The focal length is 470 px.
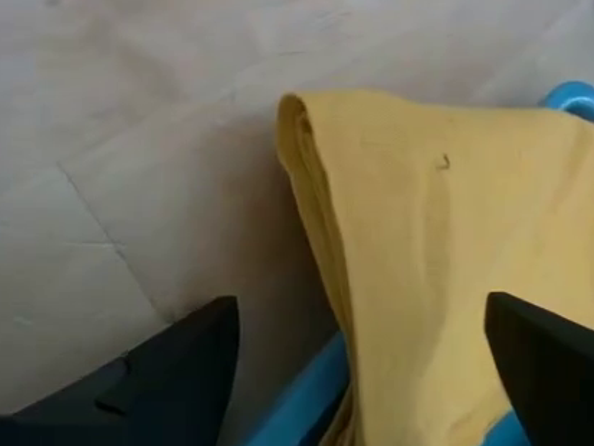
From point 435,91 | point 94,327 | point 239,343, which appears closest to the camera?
point 94,327

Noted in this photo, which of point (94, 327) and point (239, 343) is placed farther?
point (239, 343)

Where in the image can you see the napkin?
(456, 252)

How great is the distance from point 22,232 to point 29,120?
0.067 ft

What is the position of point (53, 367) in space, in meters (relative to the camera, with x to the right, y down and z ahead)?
(-0.046, 0.027, 0.089)

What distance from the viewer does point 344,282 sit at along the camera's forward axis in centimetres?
9.6

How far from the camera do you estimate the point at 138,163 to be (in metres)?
0.099

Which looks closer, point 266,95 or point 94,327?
point 94,327

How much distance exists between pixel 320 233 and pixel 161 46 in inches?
2.07

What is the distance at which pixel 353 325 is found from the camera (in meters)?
0.096

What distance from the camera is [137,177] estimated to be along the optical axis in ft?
0.323

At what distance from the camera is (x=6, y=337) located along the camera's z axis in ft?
0.275

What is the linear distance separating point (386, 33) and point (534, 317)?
4.01 inches

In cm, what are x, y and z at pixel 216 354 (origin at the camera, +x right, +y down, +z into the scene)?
(-1.5, 2.5, 8.9)

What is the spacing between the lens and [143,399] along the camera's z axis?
0.207 ft

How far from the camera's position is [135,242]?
0.324ft

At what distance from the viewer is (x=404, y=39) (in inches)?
6.12

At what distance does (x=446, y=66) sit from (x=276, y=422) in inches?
5.49
